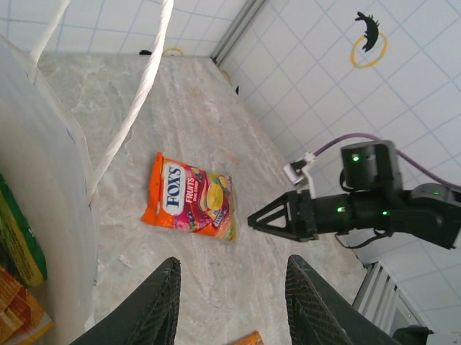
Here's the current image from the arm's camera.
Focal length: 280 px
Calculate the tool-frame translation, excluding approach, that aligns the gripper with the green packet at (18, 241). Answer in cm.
left 16.1 centimetres / down 6.9 centimetres
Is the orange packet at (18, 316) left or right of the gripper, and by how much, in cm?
left 13.9 centimetres
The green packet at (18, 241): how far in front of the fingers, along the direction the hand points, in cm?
approximately 9.3 centimetres
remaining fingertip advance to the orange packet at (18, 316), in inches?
approximately 1.9 inches
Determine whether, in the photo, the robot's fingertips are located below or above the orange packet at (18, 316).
above
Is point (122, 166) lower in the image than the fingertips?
no
